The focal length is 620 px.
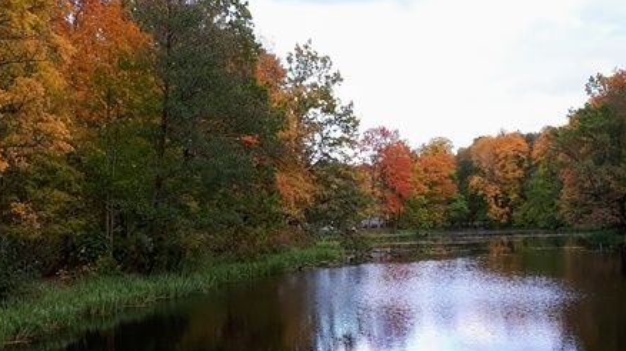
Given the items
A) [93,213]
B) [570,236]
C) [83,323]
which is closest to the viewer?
[83,323]

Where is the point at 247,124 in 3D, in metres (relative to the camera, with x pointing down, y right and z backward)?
(-1.66, -2.13, -20.45)

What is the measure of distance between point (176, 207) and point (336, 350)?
1003cm

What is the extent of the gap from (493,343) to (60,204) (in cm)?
1246

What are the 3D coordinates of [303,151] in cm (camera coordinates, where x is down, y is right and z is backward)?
(-114, -44, -3014)

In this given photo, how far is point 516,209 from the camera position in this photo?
61.8m

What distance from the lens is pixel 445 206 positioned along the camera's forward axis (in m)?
63.4

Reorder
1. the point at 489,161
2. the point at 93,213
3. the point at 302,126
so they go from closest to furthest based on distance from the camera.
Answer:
the point at 93,213 → the point at 302,126 → the point at 489,161

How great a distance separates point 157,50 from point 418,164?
4672cm

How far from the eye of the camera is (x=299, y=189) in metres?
27.8

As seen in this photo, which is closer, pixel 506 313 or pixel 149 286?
pixel 506 313

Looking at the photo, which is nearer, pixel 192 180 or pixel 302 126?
pixel 192 180

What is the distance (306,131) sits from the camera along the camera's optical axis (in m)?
30.3

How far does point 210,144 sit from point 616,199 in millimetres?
31351

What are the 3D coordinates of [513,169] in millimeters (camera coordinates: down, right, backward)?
(-643, 20553, -62508)

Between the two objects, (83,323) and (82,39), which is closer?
(83,323)

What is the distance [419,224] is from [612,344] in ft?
163

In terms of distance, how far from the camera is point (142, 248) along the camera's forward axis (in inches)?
773

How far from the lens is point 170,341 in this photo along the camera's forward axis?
1225 centimetres

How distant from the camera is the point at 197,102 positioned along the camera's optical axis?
19333mm

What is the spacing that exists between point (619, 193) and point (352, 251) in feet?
61.2

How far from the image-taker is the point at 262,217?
951 inches

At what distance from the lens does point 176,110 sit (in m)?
19.0
